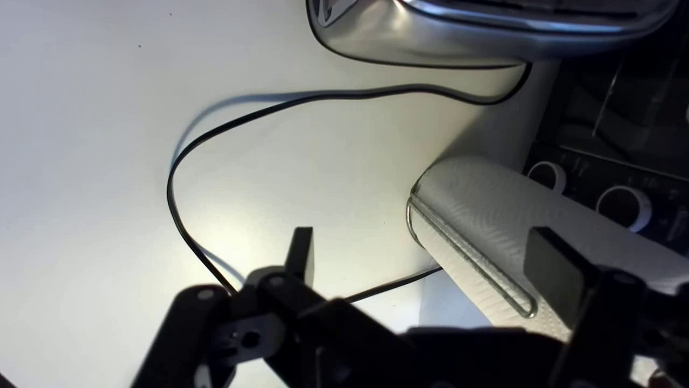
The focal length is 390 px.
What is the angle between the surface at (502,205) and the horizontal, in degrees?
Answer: ~89°
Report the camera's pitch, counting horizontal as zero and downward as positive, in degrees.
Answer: ~68°
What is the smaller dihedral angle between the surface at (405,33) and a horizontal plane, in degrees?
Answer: ~75°
